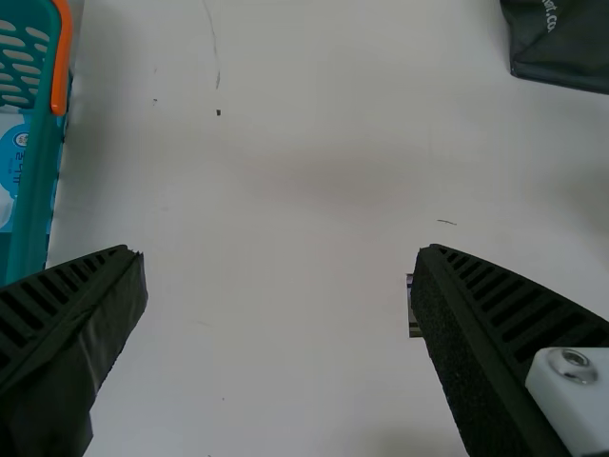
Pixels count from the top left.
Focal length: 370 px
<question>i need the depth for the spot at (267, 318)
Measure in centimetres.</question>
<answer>32.5</answer>
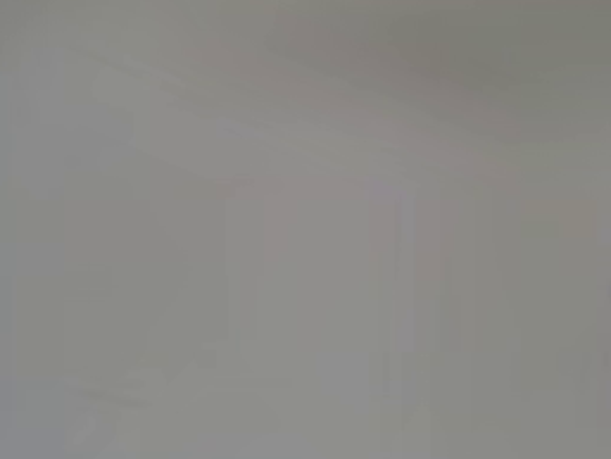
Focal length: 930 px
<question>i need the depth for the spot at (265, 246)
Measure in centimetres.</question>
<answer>33.9</answer>
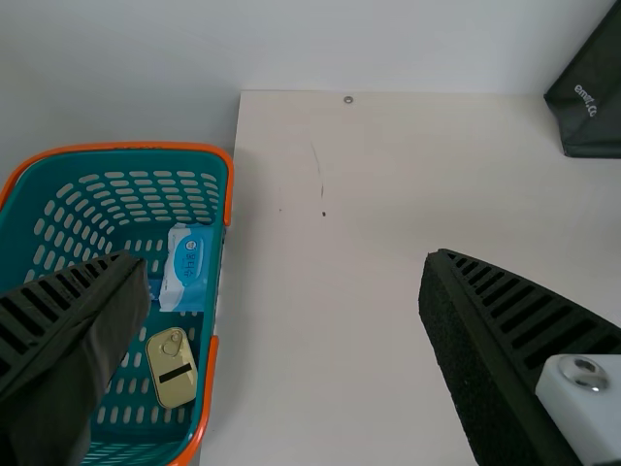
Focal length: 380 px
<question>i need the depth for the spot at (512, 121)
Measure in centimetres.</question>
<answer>57.1</answer>
